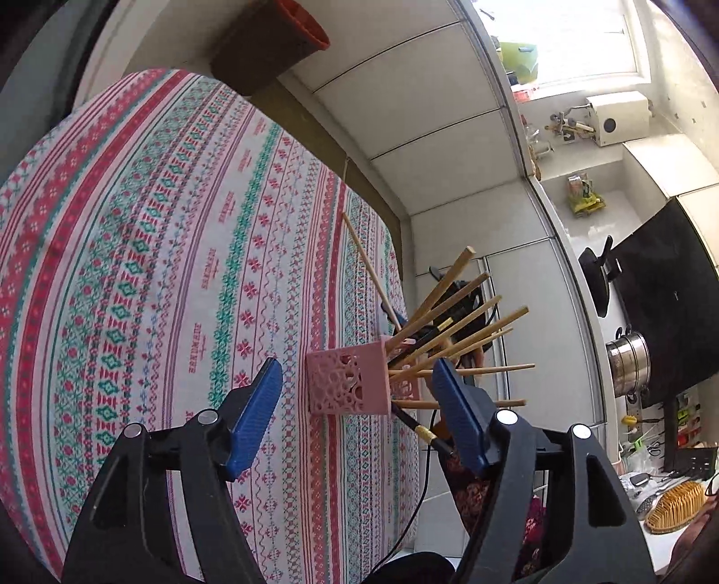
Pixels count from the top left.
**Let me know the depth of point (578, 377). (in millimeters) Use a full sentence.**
The depth of point (578, 377) is 648 mm.

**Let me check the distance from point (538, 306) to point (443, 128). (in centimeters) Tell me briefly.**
Straight-line distance, point (538, 306) to point (443, 128): 77.3 cm.

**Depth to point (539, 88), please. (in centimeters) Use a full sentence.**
In camera coordinates, point (539, 88) has a depth of 105.1 cm.

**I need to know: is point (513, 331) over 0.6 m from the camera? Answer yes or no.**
yes

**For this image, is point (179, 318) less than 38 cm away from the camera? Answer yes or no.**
yes

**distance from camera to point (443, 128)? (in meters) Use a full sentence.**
In this image, the depth of point (443, 128) is roughly 0.938 m.

